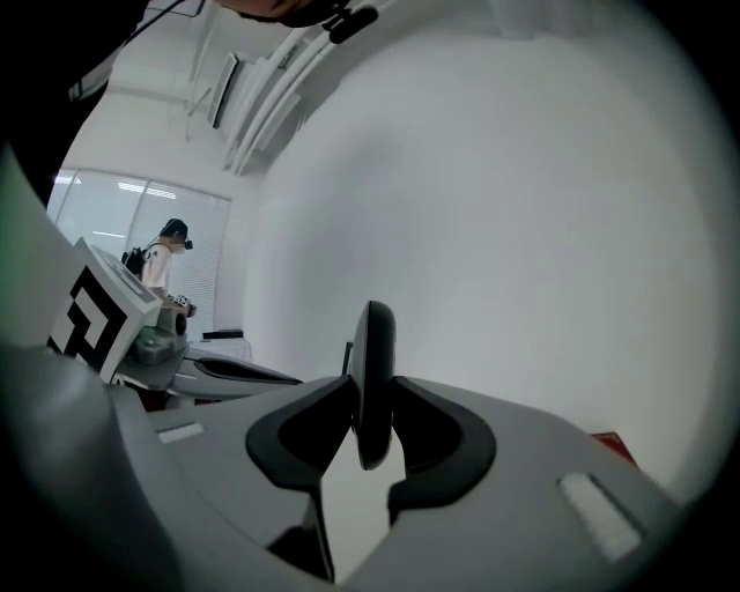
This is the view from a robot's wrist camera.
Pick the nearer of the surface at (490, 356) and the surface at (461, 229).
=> the surface at (490, 356)
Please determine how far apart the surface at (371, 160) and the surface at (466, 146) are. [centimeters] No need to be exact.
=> 34 centimeters
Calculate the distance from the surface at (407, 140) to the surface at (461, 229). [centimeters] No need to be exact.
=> 37 centimeters
